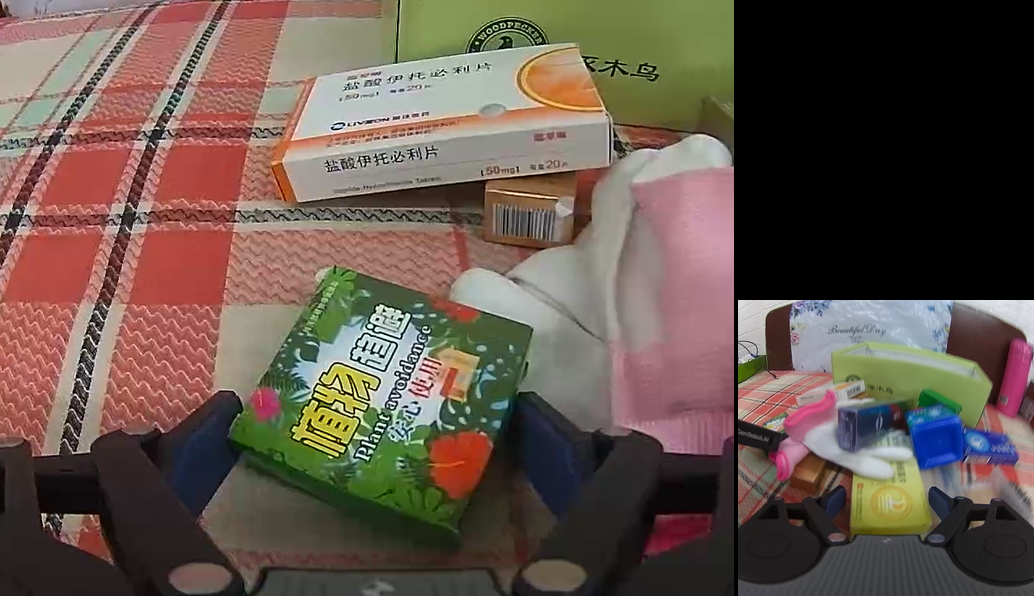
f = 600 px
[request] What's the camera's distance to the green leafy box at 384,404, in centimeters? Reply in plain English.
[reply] 13.8 cm.
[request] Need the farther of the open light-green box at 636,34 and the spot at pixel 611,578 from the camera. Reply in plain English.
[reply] The open light-green box at 636,34.
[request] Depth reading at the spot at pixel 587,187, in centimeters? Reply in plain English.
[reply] The depth is 19.7 cm.
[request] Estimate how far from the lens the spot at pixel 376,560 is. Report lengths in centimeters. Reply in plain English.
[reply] About 13.9 cm.
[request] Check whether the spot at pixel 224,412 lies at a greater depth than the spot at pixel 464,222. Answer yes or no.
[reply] No
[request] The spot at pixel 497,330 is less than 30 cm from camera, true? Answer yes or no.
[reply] Yes
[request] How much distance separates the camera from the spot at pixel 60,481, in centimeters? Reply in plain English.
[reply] It's roughly 8.8 cm from the lens.
